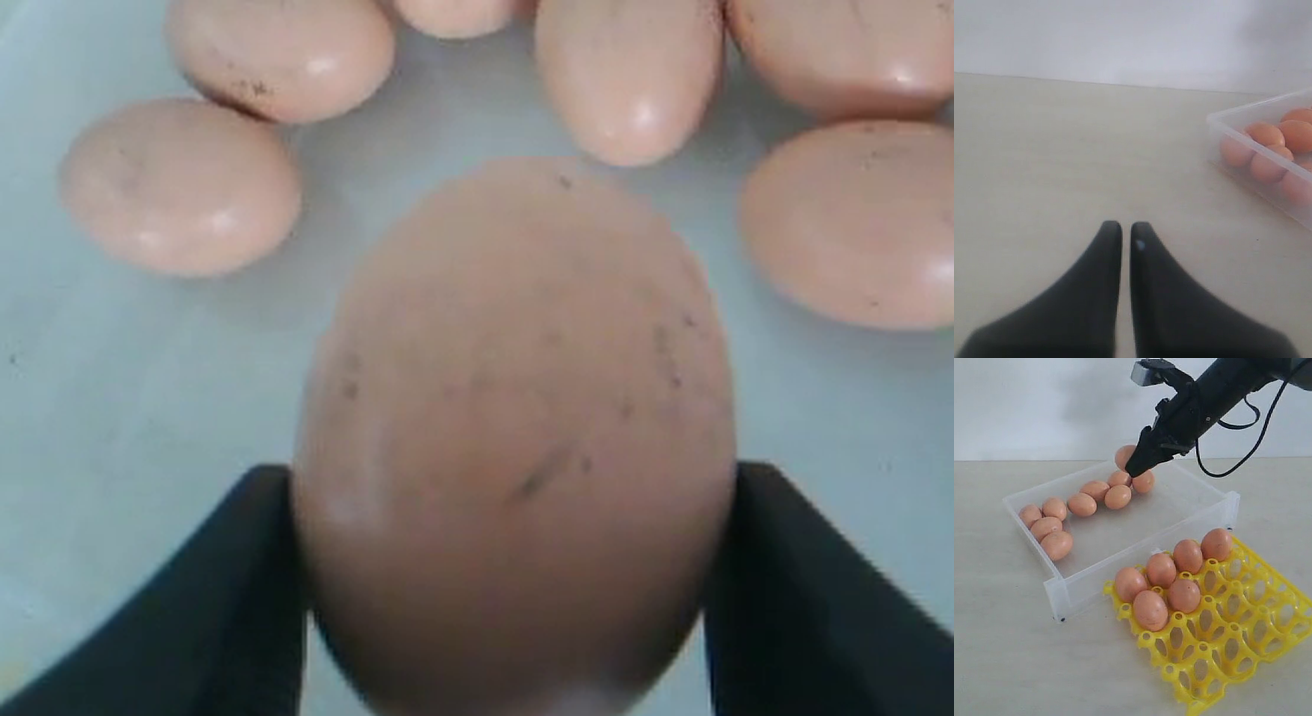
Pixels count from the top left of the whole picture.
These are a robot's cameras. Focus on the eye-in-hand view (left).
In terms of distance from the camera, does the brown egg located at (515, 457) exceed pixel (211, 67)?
nope
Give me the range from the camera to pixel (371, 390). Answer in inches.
roughly 4.0 in
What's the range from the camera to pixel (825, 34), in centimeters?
roughly 22.7 cm
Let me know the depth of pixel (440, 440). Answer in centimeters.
roughly 9.9 cm
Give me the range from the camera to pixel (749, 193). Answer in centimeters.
roughly 22.3 cm
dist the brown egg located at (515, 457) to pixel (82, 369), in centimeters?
roughly 23.6 cm
